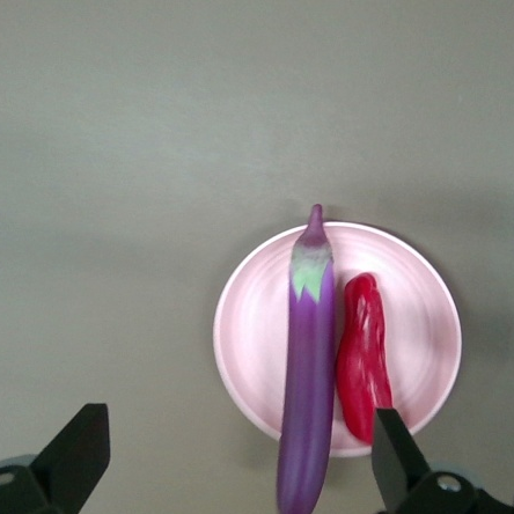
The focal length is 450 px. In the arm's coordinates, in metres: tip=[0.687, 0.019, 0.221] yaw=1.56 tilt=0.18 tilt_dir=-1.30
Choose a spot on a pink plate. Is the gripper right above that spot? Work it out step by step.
Pink plate: pixel (424, 333)
Where the gripper would land: (297, 314)
Error right in the picture ≈ 0.099 m
Error up in the picture ≈ -0.024 m
Picture right, in the arm's axes = (cos(yaw), sin(yaw)) = (cos(1.56), sin(1.56)) = (0.011, 1.000)
Picture up, in the arm's axes = (-sin(yaw), cos(yaw)) = (-1.000, 0.011)
Move = error right * picture right + error up * picture up = 0.099 * (0.011, 1.000) + (-0.024) * (-1.000, 0.011) = (0.025, 0.099) m
New position = tip + move = (0.687, 0.019) + (0.025, 0.099) = (0.712, 0.118) m
Distance to move = sqrt(0.025^2 + 0.099^2) = 0.102 m
Lined up (within 0.02 m)? 0.102 >= 0.02, so no
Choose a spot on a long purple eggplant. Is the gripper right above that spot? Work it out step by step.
Long purple eggplant: pixel (310, 346)
Where the gripper would land: (297, 314)
Error right in the picture ≈ 0.010 m
Error up in the picture ≈ -0.023 m
Picture right, in the arm's axes = (cos(yaw), sin(yaw)) = (cos(1.56), sin(1.56)) = (0.011, 1.000)
Picture up, in the arm's axes = (-sin(yaw), cos(yaw)) = (-1.000, 0.011)
Move = error right * picture right + error up * picture up = 0.010 * (0.011, 1.000) + (-0.023) * (-1.000, 0.011) = (0.023, 0.010) m
New position = tip + move = (0.687, 0.019) + (0.023, 0.010) = (0.710, 0.029) m
Distance to move = sqrt(0.023^2 + 0.010^2) = 0.025 m
Lined up (within 0.02 m)? 0.025 >= 0.02, so no
